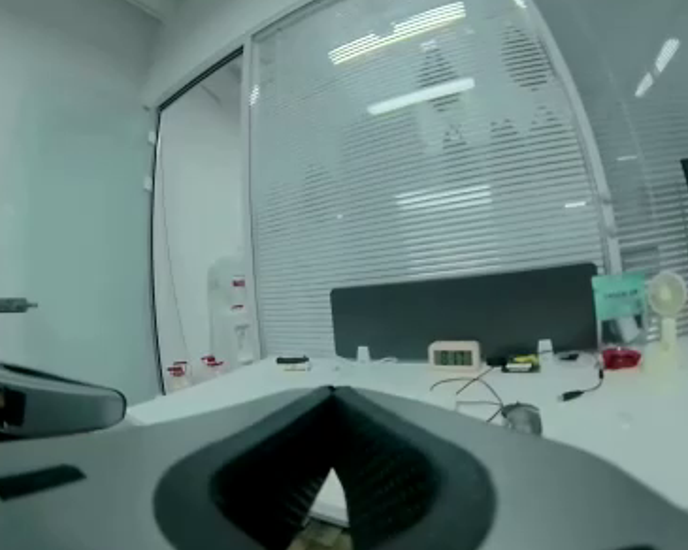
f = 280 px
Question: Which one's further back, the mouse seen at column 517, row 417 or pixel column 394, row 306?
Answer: Pixel column 394, row 306.

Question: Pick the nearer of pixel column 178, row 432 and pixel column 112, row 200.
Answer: Pixel column 178, row 432.

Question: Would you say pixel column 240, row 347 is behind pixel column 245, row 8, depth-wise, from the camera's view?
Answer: Yes.

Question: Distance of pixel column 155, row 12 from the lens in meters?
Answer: About 1.567 meters.

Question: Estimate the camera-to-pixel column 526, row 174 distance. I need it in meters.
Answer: About 0.747 meters.

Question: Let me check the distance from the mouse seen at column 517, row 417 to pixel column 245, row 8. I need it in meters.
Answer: About 2.170 meters.

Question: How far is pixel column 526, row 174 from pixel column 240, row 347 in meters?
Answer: About 2.165 meters.

